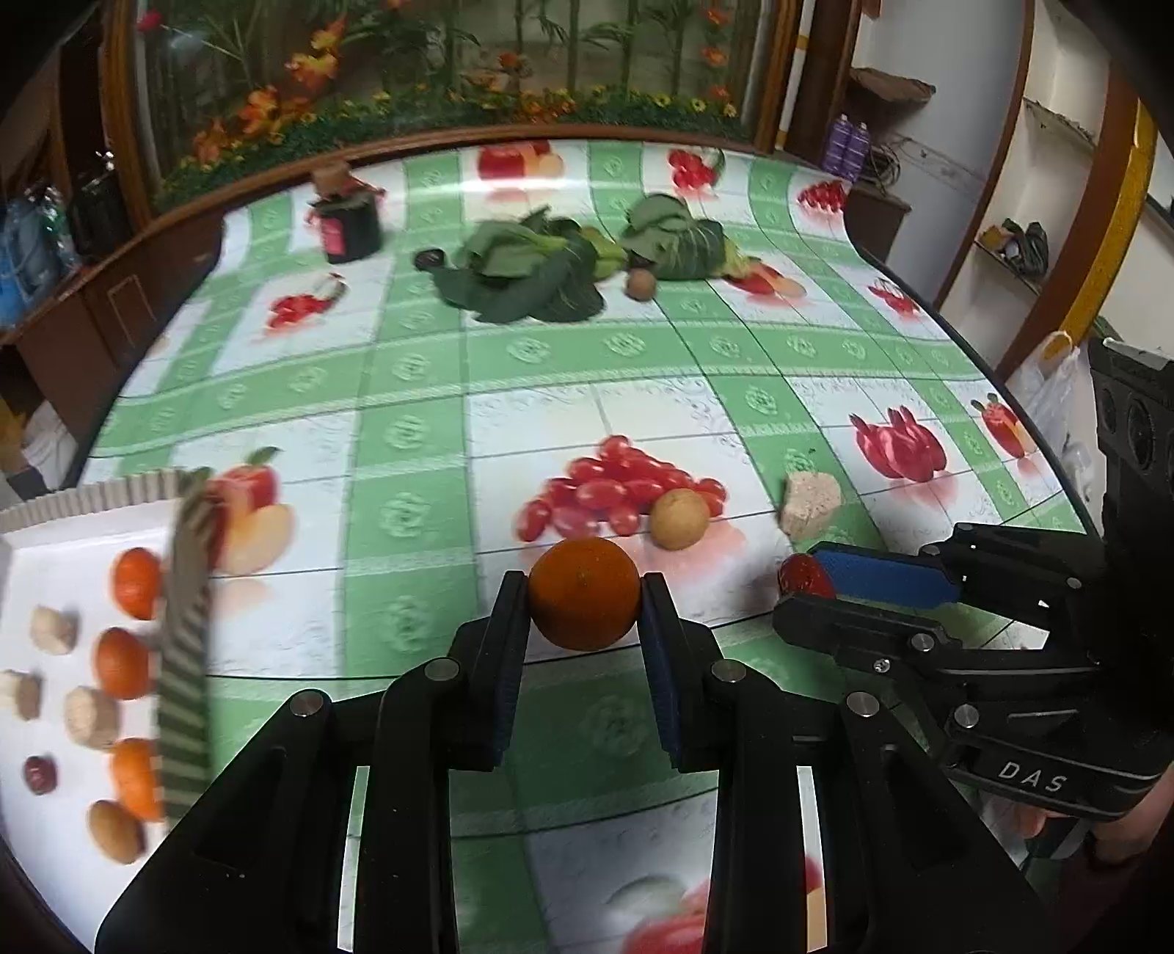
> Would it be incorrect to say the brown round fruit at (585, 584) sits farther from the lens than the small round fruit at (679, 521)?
Yes.
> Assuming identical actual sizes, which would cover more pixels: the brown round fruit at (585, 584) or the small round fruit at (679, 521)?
The brown round fruit.
